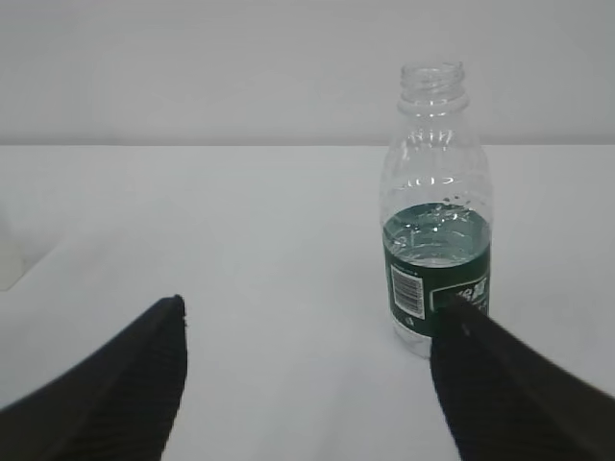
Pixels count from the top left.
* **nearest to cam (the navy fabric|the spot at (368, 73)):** No navy fabric visible
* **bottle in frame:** Yes
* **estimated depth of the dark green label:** 0.256 metres
